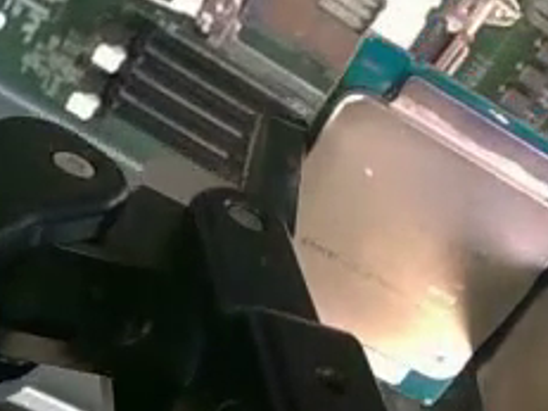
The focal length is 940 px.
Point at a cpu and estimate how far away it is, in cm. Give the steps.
Pixel: (428, 238)
Edge pixels: (306, 158), (520, 295)
Size in pixels = √((520 − 306)² + (295 − 158)²) = 254 px
Actual size ≈ 4.0 cm
Distance from the camera = focal length × actual size / size in pixels = 940 × 4.0 / 254 = 14.8 cm
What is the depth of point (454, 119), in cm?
13.4
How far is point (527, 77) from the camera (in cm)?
33.4
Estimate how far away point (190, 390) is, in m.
0.095
